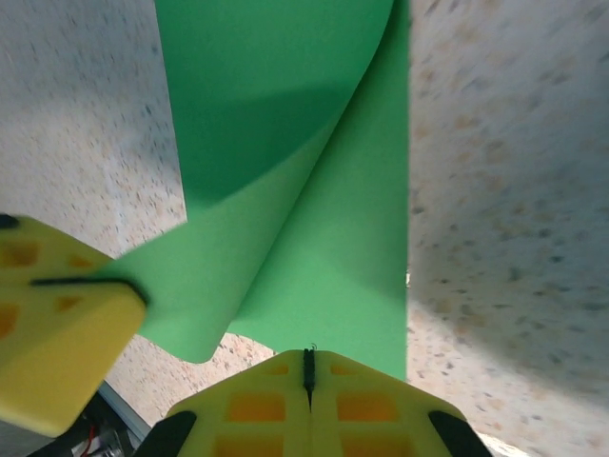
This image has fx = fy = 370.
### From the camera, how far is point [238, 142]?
Depth: 130 millimetres.

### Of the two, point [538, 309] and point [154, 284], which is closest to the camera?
Point [538, 309] is closest.

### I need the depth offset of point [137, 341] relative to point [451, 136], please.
Roughly 189 millimetres farther from the camera.

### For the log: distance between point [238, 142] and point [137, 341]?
About 205 millimetres.

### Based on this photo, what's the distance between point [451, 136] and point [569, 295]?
It comes to 41 millimetres.

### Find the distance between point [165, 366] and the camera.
Approximately 248 millimetres.

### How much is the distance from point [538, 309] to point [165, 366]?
approx 233 millimetres

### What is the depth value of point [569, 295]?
I'd estimate 77 millimetres.

